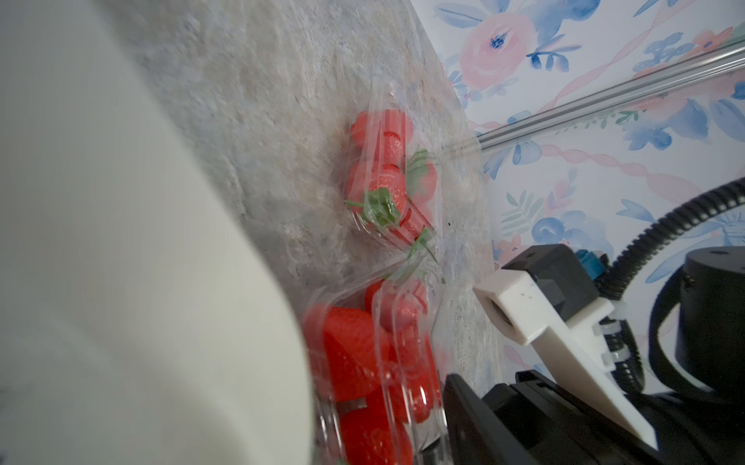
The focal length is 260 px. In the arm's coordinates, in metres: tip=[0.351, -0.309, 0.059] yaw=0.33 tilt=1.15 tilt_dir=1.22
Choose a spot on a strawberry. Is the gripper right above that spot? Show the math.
Strawberry: at (353, 370)
Where the gripper would land: (288, 372)
Offset right in the picture ≈ 0.008 m
Offset up in the picture ≈ 0.002 m
Picture right, in the arm's axes = (cos(yaw), sin(yaw)) = (cos(0.33), sin(0.33)) = (0.946, 0.324)
Picture up, in the arm's axes = (-sin(yaw), cos(yaw)) = (-0.324, 0.946)
Move = offset right × picture right + offset up × picture up = 0.008 × (0.946, 0.324) + 0.002 × (-0.324, 0.946) = (0.007, 0.004) m
New position = tip + move = (0.351, -0.309) + (0.007, 0.004) = (0.358, -0.305) m
Length of the move = √(0.007² + 0.004²) = 0.008 m
Lined up (within 0.02 m)? 0.008 < 0.02, so yes
